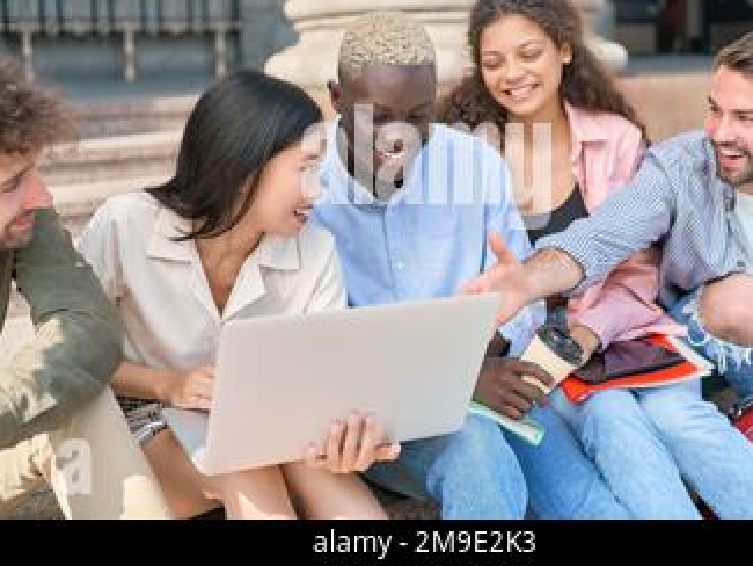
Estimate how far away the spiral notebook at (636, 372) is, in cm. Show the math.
Endpoints: (559, 388), (705, 358)
Real span ~ 34.4 cm
Span in the image = sqrt((705 - 559)**2 + (388 - 358)**2) = 149 px
Focal length ~ 1070 px
Depth = focal length * real span / span in the image = 1070 * 34.4 / 149 = 247.0 cm
